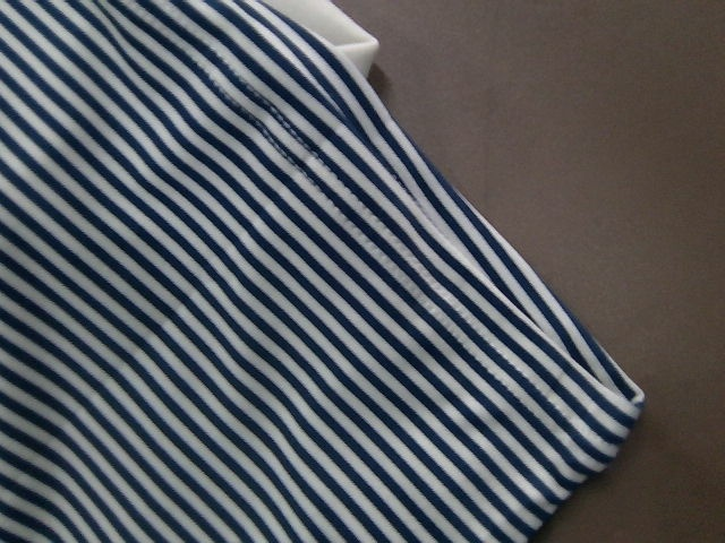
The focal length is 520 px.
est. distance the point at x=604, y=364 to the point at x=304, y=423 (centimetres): 9.3
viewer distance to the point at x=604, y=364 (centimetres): 15.9
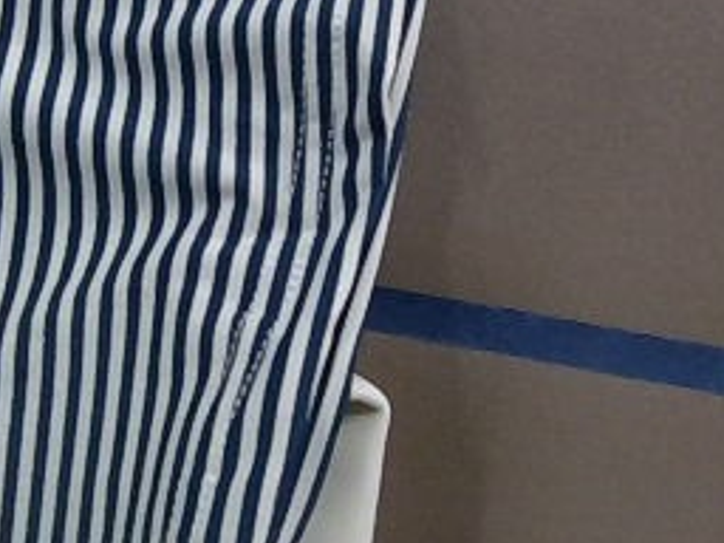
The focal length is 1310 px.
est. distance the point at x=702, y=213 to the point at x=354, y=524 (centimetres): 9.7
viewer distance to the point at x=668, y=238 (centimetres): 27.8
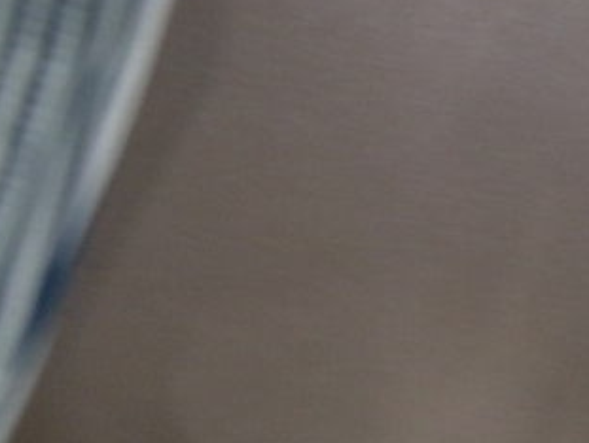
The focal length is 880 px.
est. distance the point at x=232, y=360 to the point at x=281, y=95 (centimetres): 5.1
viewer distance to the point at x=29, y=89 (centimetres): 15.8
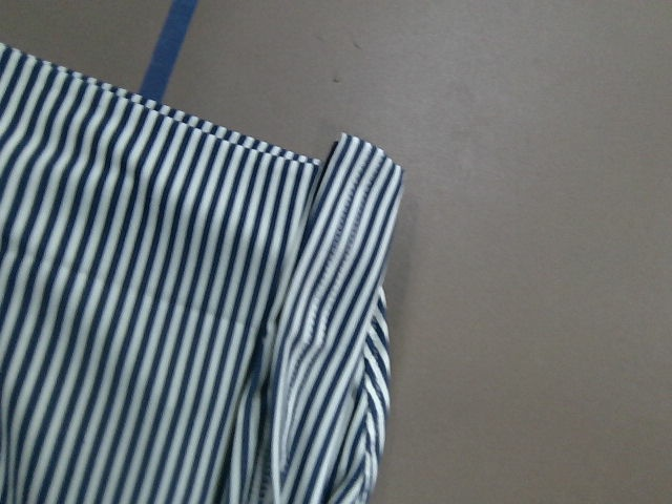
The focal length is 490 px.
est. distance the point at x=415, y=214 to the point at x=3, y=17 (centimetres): 18.8
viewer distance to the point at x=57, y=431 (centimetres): 17.0
